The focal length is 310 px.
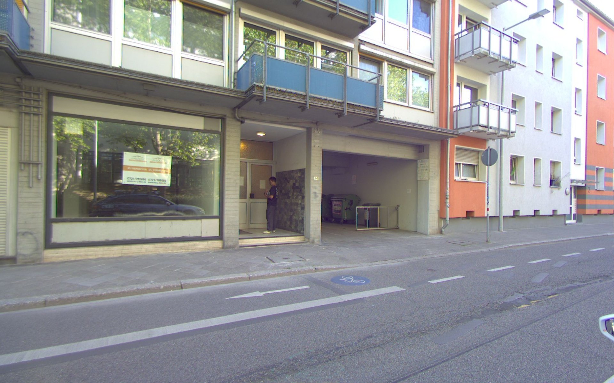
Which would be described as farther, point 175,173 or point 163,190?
point 163,190

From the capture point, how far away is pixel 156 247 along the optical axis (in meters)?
7.42

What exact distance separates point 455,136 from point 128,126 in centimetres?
1144

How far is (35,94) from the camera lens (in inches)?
245

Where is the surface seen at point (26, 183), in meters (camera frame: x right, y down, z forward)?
(-5.57, -0.20, 6.20)

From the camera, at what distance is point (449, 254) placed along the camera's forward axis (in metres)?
8.61

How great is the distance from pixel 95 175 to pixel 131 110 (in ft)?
43.3

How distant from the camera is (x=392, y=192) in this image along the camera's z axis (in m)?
13.9

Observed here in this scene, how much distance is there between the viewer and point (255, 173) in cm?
1121

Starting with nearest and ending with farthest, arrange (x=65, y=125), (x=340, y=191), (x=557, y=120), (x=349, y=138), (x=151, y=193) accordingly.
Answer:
(x=65, y=125), (x=349, y=138), (x=340, y=191), (x=557, y=120), (x=151, y=193)

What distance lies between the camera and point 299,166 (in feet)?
32.7

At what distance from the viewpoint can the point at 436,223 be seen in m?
12.4

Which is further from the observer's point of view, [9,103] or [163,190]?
[163,190]

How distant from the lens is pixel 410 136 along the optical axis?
1164 cm

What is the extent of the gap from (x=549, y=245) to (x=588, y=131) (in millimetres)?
13663

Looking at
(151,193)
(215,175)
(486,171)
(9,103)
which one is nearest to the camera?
(9,103)

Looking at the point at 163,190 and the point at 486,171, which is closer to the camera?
the point at 486,171

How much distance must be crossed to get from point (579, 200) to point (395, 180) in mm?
13517

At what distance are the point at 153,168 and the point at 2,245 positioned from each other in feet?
10.0

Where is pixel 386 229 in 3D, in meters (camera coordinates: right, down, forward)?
(3.07, 1.34, 12.53)

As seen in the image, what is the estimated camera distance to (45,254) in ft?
21.1

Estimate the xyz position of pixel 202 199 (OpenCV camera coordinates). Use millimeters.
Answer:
(-3322, 178, 9776)

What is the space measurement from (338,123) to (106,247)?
22.9 ft
